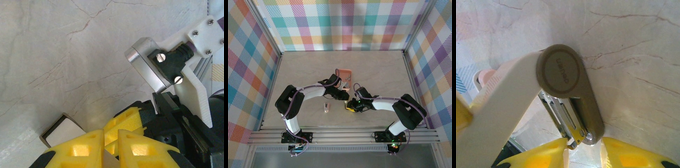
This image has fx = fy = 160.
Q1. how much sideways and how much vertical for the gripper to target the metal staple channel at column 561, row 113
Answer in a sentence.
A1. Slide 0.013 metres to the left and 0.020 metres up.

Q2. What planar nudge makes the fingers point straight at the stapler at column 568, row 85? Tell me briefly.
A2. 0.008 metres to the left and 0.038 metres up, roughly.

Q3. What's the depth of the stapler at column 568, row 85 in this frame? Tell me briefly.
A3. Approximately 0.078 metres.

